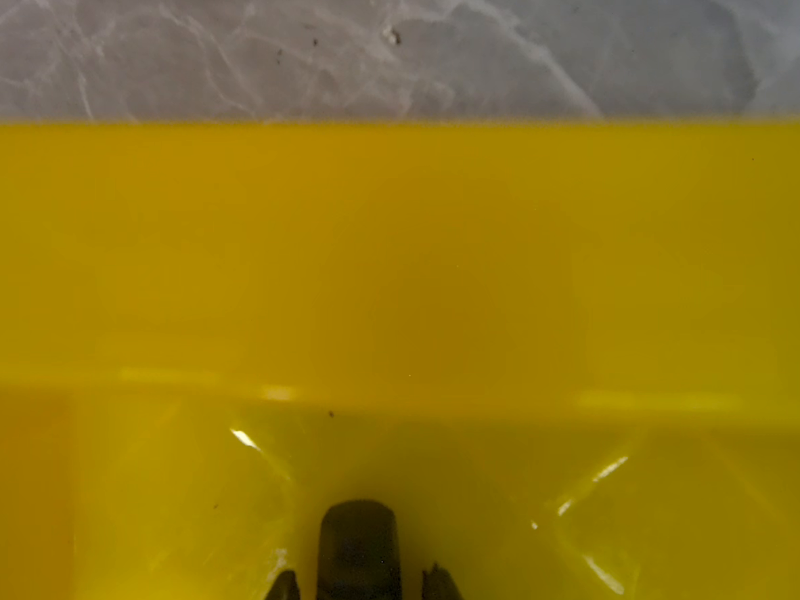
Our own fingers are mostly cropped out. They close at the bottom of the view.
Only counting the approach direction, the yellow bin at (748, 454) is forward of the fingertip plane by 0.7 cm.
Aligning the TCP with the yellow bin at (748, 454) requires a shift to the right.
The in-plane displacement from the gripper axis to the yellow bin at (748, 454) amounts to 7.6 cm to the right and 2.8 cm up.
